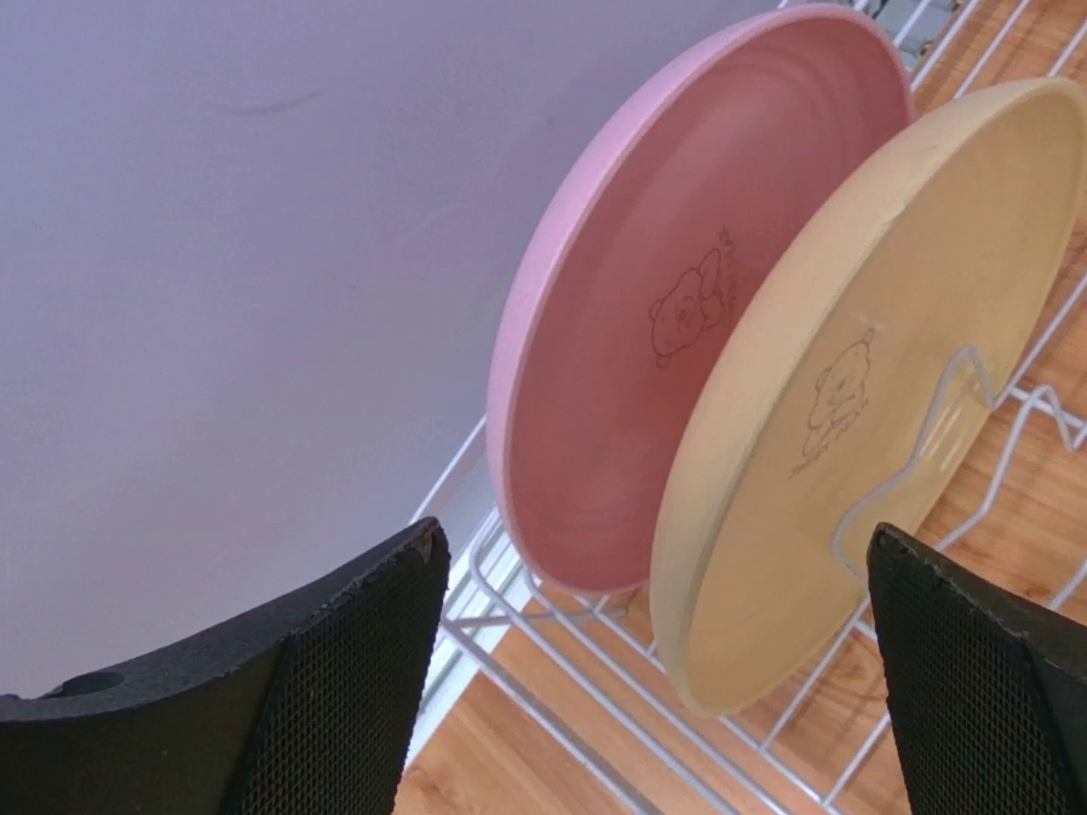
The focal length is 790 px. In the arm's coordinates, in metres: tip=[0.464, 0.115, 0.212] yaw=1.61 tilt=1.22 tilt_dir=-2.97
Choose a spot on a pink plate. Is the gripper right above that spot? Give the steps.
Pink plate: at (676, 308)
Spot straight below the gripper: (684, 558)
Offset right in the image ≈ -0.023 m
Offset up in the image ≈ 0.095 m
Image right, in the arm's axes = (cos(yaw), sin(yaw)) = (cos(1.61), sin(1.61)) = (-0.039, 0.999)
Image up, in the arm's axes = (-sin(yaw), cos(yaw)) = (-0.999, -0.039)
Move = offset right · image right + offset up · image up = -0.023 · (-0.039, 0.999) + 0.095 · (-0.999, -0.039) = (-0.094, -0.027) m
Target = tip + move = (0.464, 0.115) + (-0.094, -0.027) = (0.370, 0.088) m
Distance to move = √((-0.094)² + (-0.027)²) = 0.098 m
Lined up (within 0.02 m)? 0.098 ≥ 0.02, so no
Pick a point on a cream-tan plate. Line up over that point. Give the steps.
Cream-tan plate: at (866, 391)
Spot straight below the gripper: (684, 558)
Offset right in the image ≈ 0.034 m
Offset up in the image ≈ 0.065 m
Image right, in the arm's axes = (cos(yaw), sin(yaw)) = (cos(1.61), sin(1.61)) = (-0.039, 0.999)
Image up, in the arm's axes = (-sin(yaw), cos(yaw)) = (-0.999, -0.039)
Move = offset right · image right + offset up · image up = 0.034 · (-0.039, 0.999) + 0.065 · (-0.999, -0.039) = (-0.066, 0.031) m
Target = tip + move = (0.464, 0.115) + (-0.066, 0.031) = (0.398, 0.146) m
Distance to move = √((-0.066)² + 0.031²) = 0.073 m
Already lined up (within 0.02 m)? 0.073 ≥ 0.02, so no
